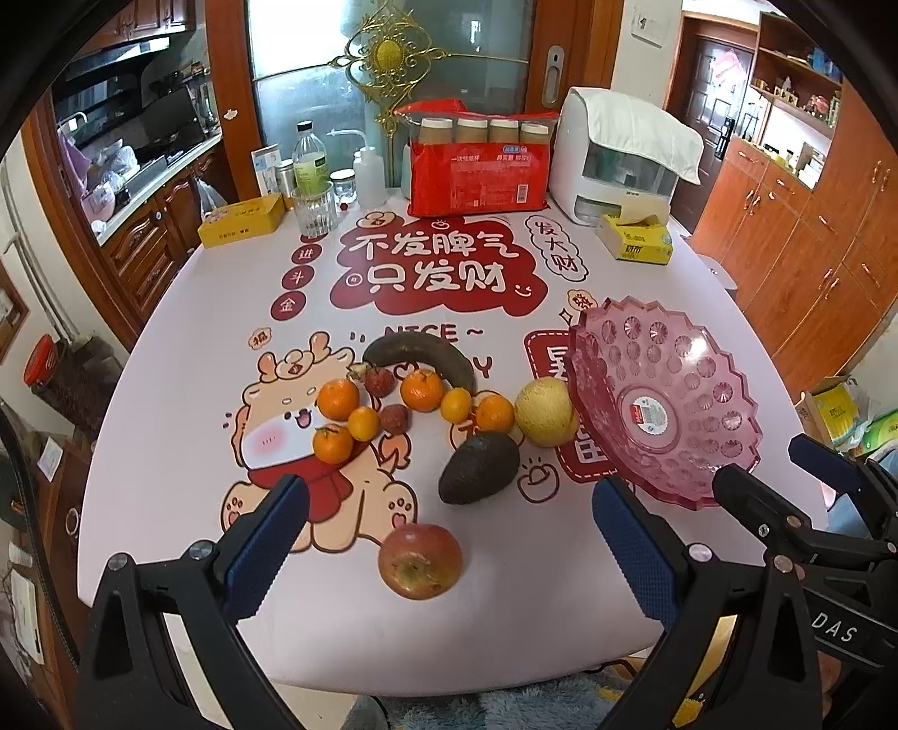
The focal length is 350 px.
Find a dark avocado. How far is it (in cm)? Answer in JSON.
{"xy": [481, 467], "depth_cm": 29.0}
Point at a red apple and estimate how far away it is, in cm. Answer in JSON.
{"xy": [419, 559], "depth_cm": 23.4}
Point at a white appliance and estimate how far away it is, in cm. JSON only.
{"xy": [624, 181], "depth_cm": 54.2}
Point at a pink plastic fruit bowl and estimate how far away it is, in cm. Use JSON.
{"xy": [665, 404], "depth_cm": 38.2}
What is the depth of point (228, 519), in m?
0.284
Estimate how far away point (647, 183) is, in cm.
54.4
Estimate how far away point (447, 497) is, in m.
0.292
